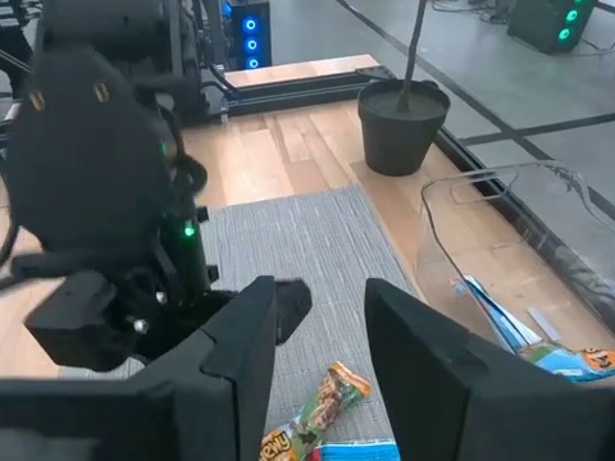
Q1. The spot at pixel <3, 375> is how far from the camera, in centimeters?
A1. 37.2

Q2. Judging from the image, how far is the spot at pixel <604, 23> from the spot at pixel <404, 165>, in centimeters?
A2. 343.3

Q3. Give me the depth of the spot at pixel <493, 19>. (Unit: centimeters)
A3. 356.9

